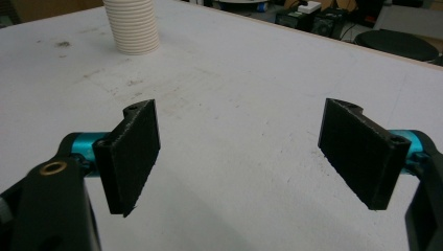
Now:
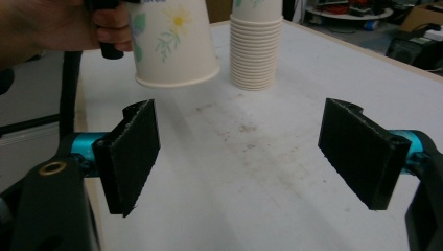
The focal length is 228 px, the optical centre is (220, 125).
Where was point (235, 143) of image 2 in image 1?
[124, 95]
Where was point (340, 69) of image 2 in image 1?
[217, 30]
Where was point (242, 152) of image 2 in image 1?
[131, 99]
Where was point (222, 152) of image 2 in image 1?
[111, 103]
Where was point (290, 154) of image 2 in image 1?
[173, 93]
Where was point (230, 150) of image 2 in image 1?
[119, 100]
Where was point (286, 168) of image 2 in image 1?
[169, 103]
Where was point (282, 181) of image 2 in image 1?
[166, 112]
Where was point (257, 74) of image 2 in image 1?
[139, 38]
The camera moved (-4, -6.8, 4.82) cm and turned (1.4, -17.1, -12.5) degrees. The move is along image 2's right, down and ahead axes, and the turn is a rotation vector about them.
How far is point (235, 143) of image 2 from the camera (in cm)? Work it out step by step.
Match in image 1: (124, 95)
Lens distortion: small
With the camera's turn undone = (124, 95) rotated by (-1.4, 17.1, 12.5) degrees = (204, 91)
Disparity in y = 91 - 143 = -52 px
Pixels from centre = 91 - 125 = -34 px
Depth = (focal length * move down - pixels from centre * move ahead) / disparity = (228 * (-6.8) - (-34) * 4.82) / (-52) = (-1550.4 - (-163.88)) / (-52) = -1386.52 / (-52) = 26.7 cm
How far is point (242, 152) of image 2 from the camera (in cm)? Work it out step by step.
Match in image 1: (131, 99)
Lens distortion: small
With the camera's turn undone = (131, 99) rotated by (-1.4, 17.1, 12.5) degrees = (209, 96)
Disparity in y = 96 - 152 = -56 px
Pixels from centre = 96 - 125 = -29 px
Depth = (focal length * move down - pixels from centre * move ahead) / disparity = (228 * (-6.8) - (-29) * 4.82) / (-56) = (-1550.4 - (-139.78)) / (-56) = -1410.62 / (-56) = 25.2 cm
